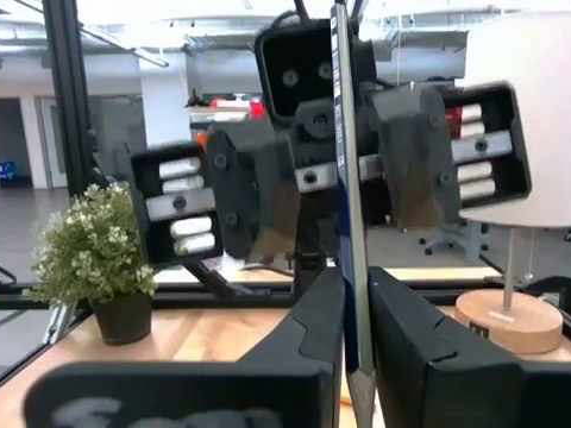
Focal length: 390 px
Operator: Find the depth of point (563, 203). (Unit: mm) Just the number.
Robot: 433
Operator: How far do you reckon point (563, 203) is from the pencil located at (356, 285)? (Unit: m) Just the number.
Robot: 0.464
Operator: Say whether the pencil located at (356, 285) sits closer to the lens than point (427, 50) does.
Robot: Yes
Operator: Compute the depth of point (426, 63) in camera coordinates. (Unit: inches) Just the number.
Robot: 182.1
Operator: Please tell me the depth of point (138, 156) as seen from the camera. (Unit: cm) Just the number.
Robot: 18.4
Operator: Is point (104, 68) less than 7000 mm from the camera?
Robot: Yes
